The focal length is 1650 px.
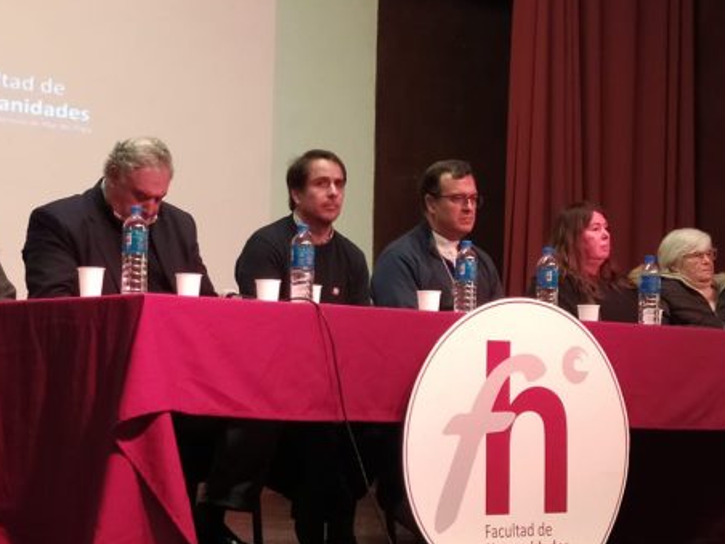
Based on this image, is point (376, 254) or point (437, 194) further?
point (376, 254)

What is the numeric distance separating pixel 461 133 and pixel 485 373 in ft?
14.3

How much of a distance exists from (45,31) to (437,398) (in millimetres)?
3351

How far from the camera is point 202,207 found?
23.0 ft

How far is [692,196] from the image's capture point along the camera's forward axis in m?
8.19

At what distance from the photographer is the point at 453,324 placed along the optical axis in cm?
384

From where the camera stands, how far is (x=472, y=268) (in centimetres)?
465

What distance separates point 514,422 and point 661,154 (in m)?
4.43

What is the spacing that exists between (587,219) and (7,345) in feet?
6.62

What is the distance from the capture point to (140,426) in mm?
3463

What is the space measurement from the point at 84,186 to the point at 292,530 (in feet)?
5.49

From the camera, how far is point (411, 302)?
478 cm

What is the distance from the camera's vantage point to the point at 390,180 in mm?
7758

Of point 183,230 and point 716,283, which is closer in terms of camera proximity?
point 183,230

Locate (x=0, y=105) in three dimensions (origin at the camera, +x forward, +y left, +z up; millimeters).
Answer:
(6380, 1410, 655)

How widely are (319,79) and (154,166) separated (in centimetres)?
296

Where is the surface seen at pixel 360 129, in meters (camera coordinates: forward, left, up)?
(7.62, 0.01, 0.65)

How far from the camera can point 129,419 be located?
134 inches

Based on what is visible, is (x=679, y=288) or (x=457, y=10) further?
(x=457, y=10)

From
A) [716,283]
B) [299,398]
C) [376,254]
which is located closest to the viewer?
[299,398]

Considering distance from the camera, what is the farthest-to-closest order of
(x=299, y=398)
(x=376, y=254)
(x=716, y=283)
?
1. (x=376, y=254)
2. (x=716, y=283)
3. (x=299, y=398)

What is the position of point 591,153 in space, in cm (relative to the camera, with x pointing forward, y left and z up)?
(795, -106, 55)

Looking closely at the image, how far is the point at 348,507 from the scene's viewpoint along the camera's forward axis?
15.6 ft
